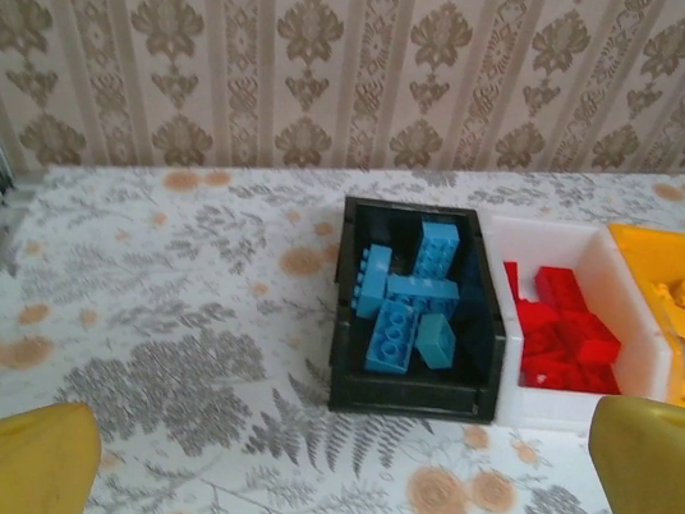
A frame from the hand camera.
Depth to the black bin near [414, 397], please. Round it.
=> 36 centimetres
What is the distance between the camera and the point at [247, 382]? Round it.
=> 39 centimetres
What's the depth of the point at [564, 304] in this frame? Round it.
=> 46 centimetres
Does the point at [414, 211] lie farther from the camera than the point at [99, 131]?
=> no
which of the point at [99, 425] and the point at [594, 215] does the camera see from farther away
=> the point at [594, 215]
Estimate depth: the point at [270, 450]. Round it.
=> 36 centimetres
